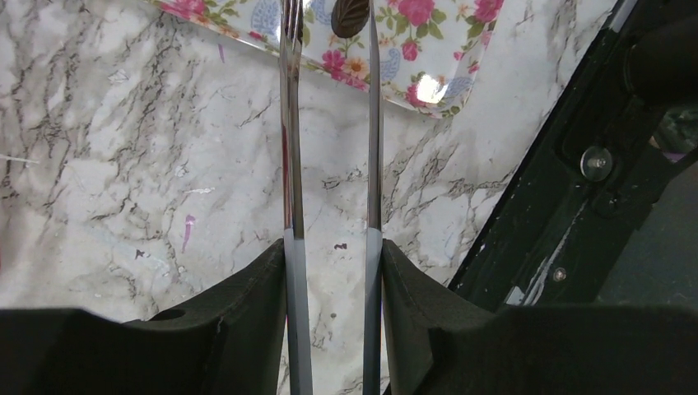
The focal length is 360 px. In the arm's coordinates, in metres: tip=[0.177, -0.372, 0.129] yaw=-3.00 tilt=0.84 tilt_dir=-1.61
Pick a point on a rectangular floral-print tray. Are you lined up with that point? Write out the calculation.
Rectangular floral-print tray: at (435, 32)
Spot straight below the gripper: (311, 219)
Error right in the image ≈ 0.089 m
Error up in the image ≈ 0.135 m
Image right, in the arm's axes = (cos(yaw), sin(yaw)) = (cos(-3.00), sin(-3.00)) = (-0.990, -0.141)
Image up, in the arm's axes = (-sin(yaw), cos(yaw)) = (0.141, -0.990)
Move = error right · image right + error up · image up = 0.089 · (-0.990, -0.141) + 0.135 · (0.141, -0.990) = (-0.069, -0.146) m
Target = tip + move = (0.177, -0.372) + (-0.069, -0.146) = (0.108, -0.518) m
Length of the move = √((-0.069)² + (-0.146)²) = 0.161 m
Lined up (within 0.02 m)? 0.161 ≥ 0.02, so no
